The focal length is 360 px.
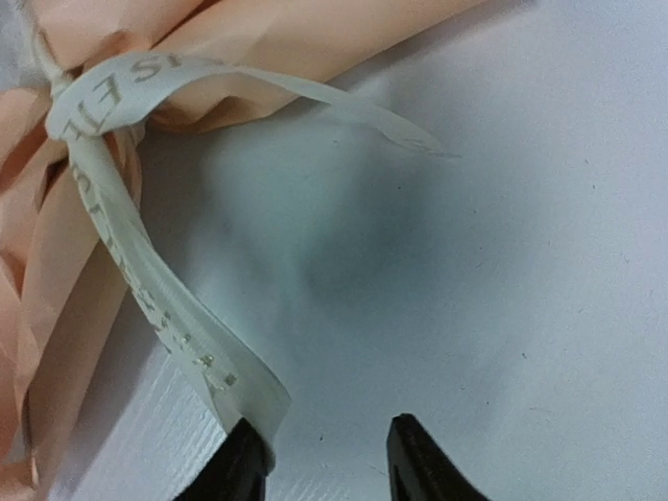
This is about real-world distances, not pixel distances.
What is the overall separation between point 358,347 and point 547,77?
164 mm

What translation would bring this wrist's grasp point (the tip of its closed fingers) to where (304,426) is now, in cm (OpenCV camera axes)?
(-1.1, 1.7, 3.4)

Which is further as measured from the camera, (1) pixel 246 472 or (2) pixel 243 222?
(2) pixel 243 222

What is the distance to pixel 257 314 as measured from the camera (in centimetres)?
13.3

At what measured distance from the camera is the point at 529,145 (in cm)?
14.3

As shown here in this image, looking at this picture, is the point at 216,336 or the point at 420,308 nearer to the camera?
the point at 216,336

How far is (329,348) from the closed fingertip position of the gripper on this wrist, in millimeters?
41

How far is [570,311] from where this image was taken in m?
0.13

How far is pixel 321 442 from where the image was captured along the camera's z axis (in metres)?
0.13

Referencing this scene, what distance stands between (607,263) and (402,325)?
0.359ft

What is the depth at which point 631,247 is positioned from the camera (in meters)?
0.14

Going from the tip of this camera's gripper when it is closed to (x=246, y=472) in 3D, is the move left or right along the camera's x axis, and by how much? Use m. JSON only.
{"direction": "left", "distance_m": 0.022}

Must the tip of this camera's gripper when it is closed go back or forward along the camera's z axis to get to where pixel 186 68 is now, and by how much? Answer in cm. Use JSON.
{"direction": "back", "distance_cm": 2.0}

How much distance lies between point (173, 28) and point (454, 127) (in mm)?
117

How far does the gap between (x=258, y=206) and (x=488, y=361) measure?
0.11 m

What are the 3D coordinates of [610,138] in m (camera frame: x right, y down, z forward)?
(0.153, -0.061, 0.146)

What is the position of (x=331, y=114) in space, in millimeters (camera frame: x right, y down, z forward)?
(2, -57, 143)

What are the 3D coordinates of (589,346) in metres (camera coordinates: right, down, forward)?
(0.122, 0.044, 0.132)

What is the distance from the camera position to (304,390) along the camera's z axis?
130mm

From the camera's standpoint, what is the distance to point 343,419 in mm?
128

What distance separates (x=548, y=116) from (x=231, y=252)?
16.1cm

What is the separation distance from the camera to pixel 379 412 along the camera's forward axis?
129 mm

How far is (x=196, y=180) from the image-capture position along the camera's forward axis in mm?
139

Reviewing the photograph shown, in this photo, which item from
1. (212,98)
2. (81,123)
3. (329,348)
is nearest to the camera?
(81,123)

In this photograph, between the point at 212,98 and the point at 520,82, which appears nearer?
the point at 212,98

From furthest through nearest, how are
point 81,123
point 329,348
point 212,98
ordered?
point 329,348
point 212,98
point 81,123

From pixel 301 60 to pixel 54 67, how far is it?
0.255 feet
